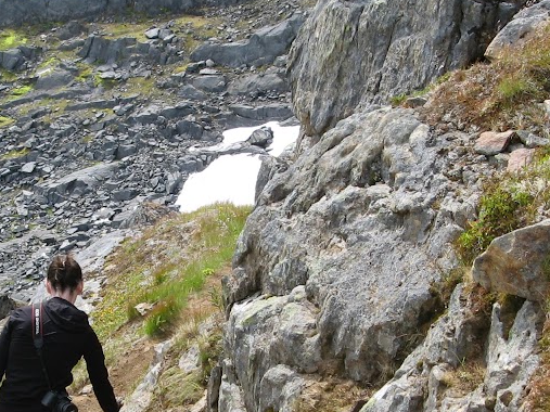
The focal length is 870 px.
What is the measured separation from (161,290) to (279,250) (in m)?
6.49

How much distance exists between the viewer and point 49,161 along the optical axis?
4121cm

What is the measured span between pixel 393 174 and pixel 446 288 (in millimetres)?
1777

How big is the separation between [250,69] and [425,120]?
140ft

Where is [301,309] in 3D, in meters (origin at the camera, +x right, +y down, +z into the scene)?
(0.22, 0.90, 7.51)

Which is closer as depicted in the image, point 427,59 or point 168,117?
point 427,59

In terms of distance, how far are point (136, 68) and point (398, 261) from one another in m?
46.5

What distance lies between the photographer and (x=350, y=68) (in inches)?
481

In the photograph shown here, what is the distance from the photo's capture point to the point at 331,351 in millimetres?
7028

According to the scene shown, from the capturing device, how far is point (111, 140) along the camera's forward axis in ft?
139

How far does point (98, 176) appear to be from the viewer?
3895 centimetres

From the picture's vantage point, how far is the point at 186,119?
44.4 metres

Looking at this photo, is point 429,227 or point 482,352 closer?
point 482,352

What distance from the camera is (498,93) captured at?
27.4 feet

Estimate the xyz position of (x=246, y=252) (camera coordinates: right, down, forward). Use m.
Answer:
(-0.31, 0.50, 9.36)

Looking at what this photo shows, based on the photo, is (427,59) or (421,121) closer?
(421,121)

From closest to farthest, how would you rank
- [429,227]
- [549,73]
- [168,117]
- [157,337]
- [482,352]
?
[482,352] < [429,227] < [549,73] < [157,337] < [168,117]

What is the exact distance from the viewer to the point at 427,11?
11.1m

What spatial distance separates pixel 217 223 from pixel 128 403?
1043cm

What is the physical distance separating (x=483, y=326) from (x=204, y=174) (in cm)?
3135

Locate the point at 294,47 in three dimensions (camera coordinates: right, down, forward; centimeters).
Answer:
(30, -267, 1499)

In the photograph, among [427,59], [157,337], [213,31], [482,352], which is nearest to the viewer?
[482,352]

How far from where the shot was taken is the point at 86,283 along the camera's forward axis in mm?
20157
